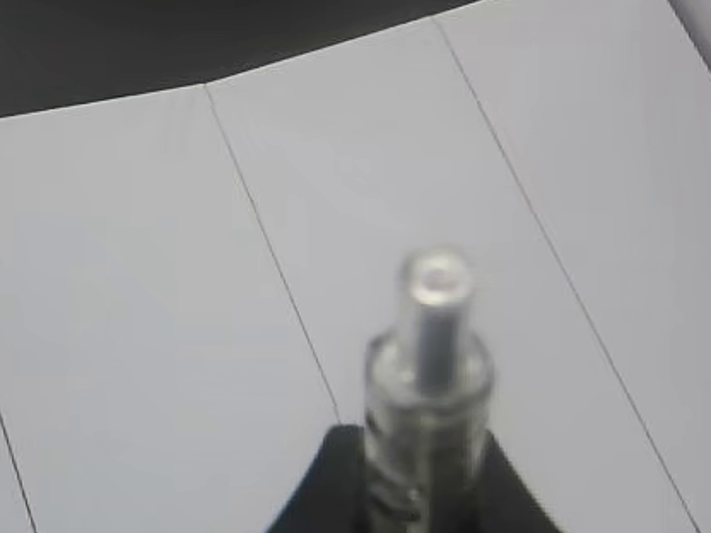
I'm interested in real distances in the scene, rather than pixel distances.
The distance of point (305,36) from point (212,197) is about 30.9cm.
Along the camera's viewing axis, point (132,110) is 109.5cm out.
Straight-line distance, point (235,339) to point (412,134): 38.1cm.
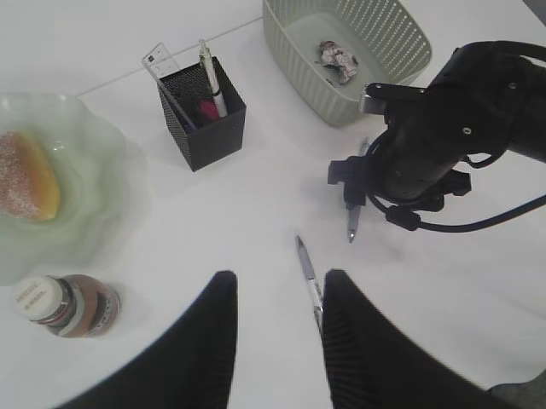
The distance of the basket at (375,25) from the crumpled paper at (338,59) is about 7.2cm.
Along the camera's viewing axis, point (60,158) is 51.1cm out.
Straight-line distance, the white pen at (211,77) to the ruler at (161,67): 5.4cm.
